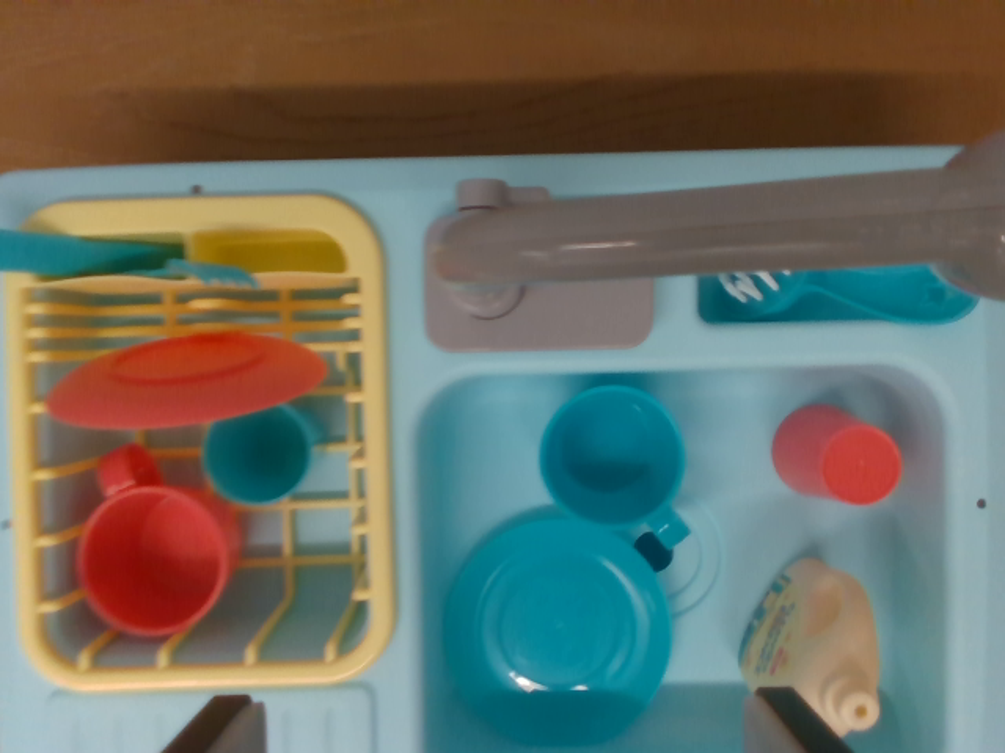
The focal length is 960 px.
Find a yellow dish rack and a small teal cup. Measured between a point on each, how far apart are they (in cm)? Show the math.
Yellow dish rack: pixel (305, 611), depth ~ 40.4 cm
Small teal cup: pixel (613, 446), depth ~ 42.0 cm
Offset in the image plane ~ 14.8 cm
Depth offset = 42.0 - 40.4 = 1.6 cm
Distance = sqrt(offset in the image plane**2 + depth offset**2) = sqrt(14.8**2 + 1.6**2) = 14.9 cm
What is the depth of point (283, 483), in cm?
37.2
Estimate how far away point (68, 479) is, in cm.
37.7
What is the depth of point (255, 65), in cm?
46.5
